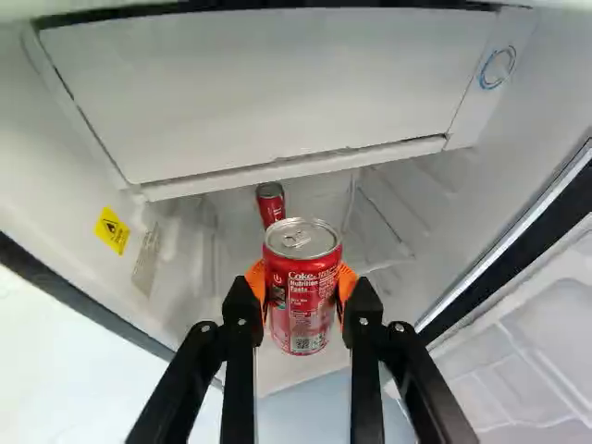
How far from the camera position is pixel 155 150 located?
176mm

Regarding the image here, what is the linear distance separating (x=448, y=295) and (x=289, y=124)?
37.5cm

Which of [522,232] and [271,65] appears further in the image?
[522,232]

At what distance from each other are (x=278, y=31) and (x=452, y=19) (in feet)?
0.474

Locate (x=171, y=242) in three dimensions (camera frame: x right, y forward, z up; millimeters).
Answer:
(-162, 267, -14)

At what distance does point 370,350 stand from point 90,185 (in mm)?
216

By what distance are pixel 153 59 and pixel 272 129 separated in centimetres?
9.1

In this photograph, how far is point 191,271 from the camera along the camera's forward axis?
0.299m

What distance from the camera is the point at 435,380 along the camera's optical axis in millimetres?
94

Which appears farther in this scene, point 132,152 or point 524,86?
point 524,86

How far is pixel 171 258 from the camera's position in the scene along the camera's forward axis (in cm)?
25.8

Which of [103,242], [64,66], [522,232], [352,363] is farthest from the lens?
[522,232]

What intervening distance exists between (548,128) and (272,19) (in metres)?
0.264

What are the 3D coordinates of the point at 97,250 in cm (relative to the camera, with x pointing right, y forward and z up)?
(-14.8, 15.5, -1.3)

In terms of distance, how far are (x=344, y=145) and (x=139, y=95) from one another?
0.571 ft

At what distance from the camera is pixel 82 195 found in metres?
0.148

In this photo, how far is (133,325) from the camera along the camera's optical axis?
195 mm

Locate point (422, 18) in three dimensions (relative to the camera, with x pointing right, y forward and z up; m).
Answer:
(0.091, 0.164, 0.165)

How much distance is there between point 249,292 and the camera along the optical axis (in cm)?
14.5

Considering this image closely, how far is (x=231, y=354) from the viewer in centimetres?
10.6

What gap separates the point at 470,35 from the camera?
0.183 meters

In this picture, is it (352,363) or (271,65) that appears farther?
(271,65)

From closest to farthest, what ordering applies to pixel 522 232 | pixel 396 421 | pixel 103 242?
pixel 103 242 < pixel 522 232 < pixel 396 421
